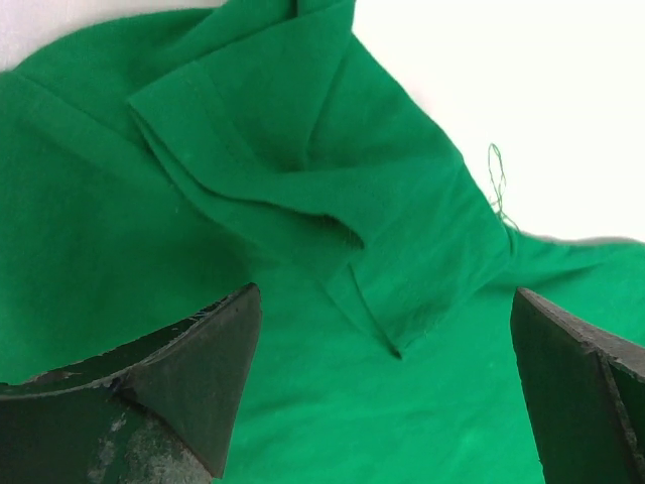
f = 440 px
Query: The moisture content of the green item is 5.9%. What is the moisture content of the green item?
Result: 5.9%
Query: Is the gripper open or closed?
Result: It is open.
Query: my fingertips and the point at column 296, row 171, less than 0.023 metres apart? Write 1 for yes and 0 for no.
Result: 0
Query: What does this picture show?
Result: A piece of crumpled, folded green cloth lies on a white surface, with two dark gripper fingers at the lower corners.
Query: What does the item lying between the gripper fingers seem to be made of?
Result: It seems to be made of soft woven or knitted fabric.
